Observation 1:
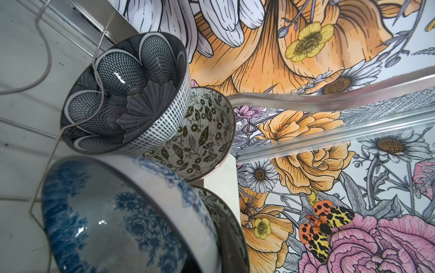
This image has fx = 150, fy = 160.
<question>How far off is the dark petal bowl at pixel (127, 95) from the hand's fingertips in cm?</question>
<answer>15.3 cm</answer>
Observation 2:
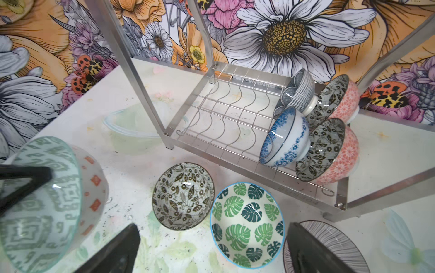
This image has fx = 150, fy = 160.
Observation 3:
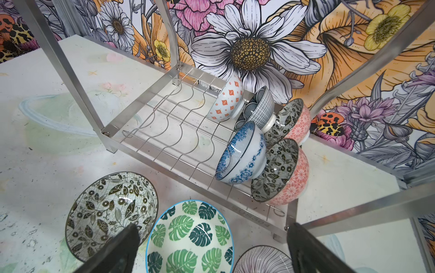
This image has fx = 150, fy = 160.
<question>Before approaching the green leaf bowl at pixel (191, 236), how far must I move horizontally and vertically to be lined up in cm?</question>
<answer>Left by 3.6 cm / down by 16.0 cm</answer>
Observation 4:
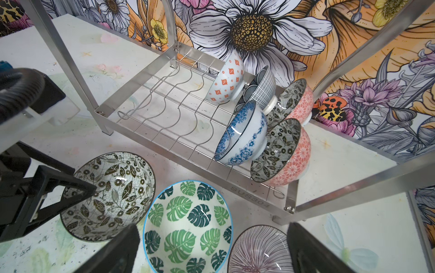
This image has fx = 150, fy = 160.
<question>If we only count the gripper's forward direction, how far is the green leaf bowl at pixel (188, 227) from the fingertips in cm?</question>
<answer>10.6 cm</answer>
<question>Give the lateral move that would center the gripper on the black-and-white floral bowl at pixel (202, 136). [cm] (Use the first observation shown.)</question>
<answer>Left by 1.3 cm</answer>
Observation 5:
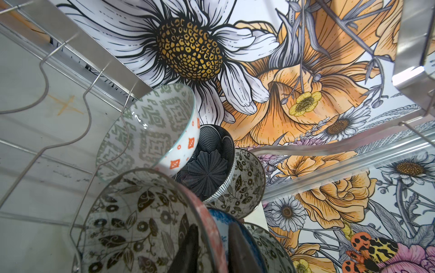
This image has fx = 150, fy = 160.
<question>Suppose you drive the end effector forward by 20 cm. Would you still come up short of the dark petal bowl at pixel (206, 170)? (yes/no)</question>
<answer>No</answer>
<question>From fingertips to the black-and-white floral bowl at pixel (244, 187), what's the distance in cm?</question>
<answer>19.5 cm</answer>
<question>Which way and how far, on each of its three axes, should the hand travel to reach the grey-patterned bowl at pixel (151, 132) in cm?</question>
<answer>Left by 8.2 cm / up by 0.9 cm / forward by 13.0 cm</answer>
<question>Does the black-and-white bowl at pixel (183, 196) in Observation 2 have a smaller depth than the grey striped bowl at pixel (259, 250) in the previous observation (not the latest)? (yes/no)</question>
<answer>No</answer>
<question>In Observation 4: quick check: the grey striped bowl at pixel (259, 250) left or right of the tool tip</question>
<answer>Right</answer>
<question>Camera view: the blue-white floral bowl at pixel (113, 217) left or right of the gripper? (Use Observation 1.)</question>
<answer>Left</answer>
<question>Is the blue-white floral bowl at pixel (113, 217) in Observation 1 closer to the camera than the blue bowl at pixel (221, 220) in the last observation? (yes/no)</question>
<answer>Yes</answer>
